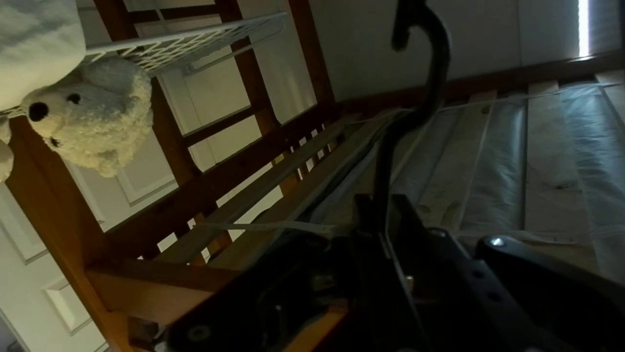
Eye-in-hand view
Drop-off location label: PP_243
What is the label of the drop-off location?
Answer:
The drop-off location label is PP_243.
Along the viewing direction, how far away is the point at <97, 113>?
Answer:
11.2 in
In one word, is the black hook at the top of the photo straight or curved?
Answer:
Curved
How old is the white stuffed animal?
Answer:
Can't tell from the photo.
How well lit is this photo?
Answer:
It is dim overall, with much of the scene in shadow.
